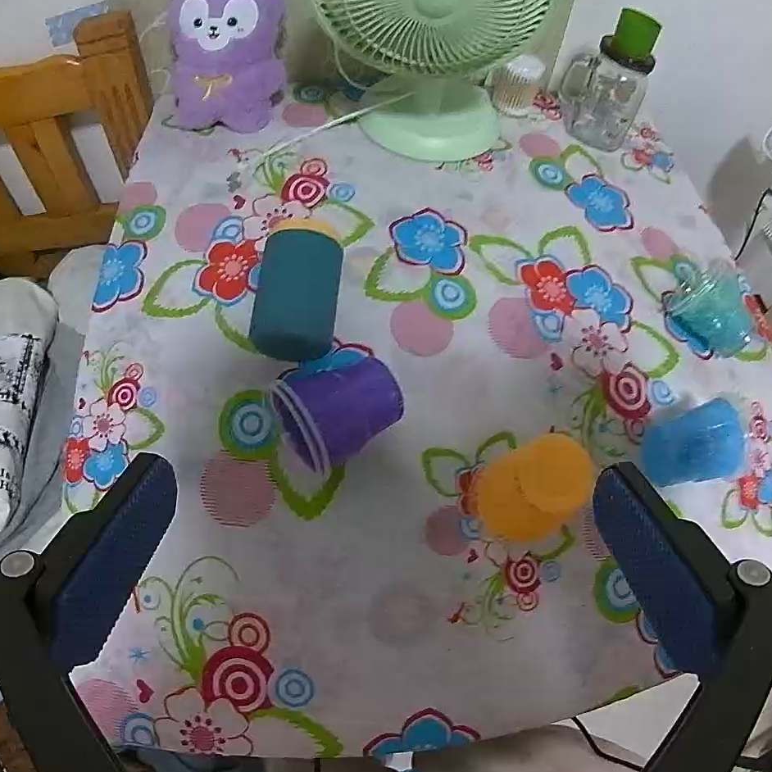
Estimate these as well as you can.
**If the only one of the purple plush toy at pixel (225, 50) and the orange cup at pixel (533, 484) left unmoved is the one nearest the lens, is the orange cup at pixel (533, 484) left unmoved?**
Yes.

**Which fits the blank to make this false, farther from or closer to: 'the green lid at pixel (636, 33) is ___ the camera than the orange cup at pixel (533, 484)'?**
Closer to.

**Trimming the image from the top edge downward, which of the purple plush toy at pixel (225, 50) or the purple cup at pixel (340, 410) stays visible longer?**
The purple cup.

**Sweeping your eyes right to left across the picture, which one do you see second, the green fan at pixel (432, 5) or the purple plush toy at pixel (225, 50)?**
The purple plush toy.

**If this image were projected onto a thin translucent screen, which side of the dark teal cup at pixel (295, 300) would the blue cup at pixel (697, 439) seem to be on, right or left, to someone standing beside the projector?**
Right.

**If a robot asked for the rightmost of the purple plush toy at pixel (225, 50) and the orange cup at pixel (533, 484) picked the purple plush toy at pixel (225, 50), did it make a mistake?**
Yes.

